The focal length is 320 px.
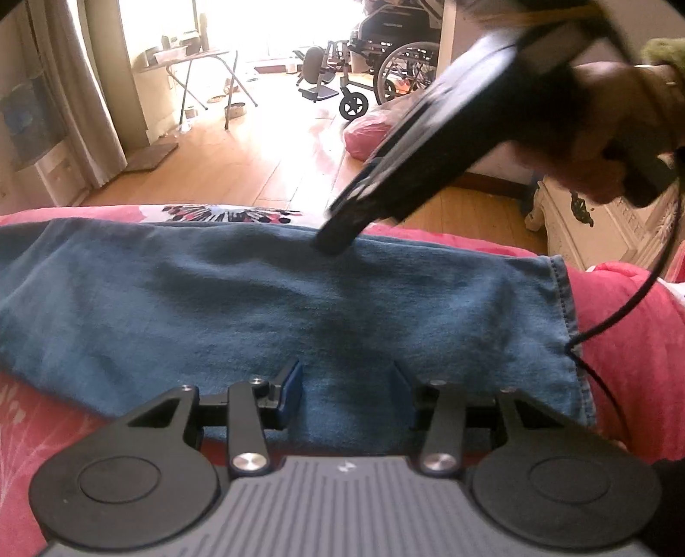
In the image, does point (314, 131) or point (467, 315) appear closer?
point (467, 315)

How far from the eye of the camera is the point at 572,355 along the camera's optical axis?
0.562ft

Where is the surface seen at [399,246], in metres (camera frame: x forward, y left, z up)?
(0.232, -0.040, 0.023)

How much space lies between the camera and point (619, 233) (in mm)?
505

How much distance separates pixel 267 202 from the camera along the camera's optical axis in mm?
1136

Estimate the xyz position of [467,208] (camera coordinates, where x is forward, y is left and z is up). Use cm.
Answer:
(108.6, -44.4, 25.3)

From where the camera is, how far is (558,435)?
6.0 cm

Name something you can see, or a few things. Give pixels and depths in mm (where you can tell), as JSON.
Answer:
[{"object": "white carved cabinet", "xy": [602, 230], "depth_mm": 567}, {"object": "folding table", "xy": [187, 62]}, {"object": "pink bag", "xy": [368, 135], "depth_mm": 1201}, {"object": "red flowered bedspread", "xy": [623, 321]}, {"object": "black cable", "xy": [636, 299]}, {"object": "wheelchair", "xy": [386, 70], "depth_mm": 1290}]

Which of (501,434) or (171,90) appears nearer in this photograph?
(501,434)

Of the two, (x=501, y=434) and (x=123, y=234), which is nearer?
(x=501, y=434)

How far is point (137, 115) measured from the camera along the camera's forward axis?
4.323ft

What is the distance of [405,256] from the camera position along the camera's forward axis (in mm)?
226

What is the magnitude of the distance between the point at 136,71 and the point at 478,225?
5.792ft

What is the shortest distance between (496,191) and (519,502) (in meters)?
1.28

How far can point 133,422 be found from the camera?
6.9cm

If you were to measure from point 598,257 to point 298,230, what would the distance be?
28.09 inches

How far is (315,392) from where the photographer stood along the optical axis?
0.528 ft

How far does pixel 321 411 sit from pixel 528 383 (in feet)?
0.40
